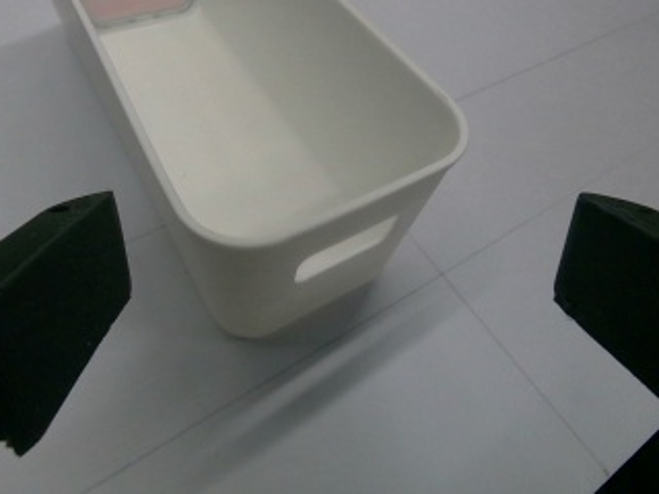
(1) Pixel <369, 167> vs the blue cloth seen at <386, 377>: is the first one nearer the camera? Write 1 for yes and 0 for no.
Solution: No blue cloth in view.
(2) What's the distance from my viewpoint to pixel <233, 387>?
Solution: 18.6 centimeters.
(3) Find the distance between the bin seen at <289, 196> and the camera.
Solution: 23.9 centimeters.
